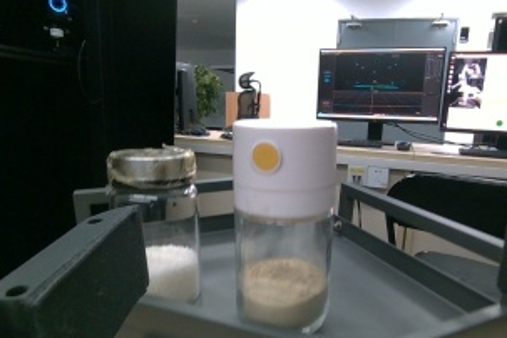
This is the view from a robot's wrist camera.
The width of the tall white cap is 5.8 centimeters.
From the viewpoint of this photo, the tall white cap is 19.5 centimeters away.
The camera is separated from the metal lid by 23.5 centimeters.
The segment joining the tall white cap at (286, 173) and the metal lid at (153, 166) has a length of 9.6 centimeters.
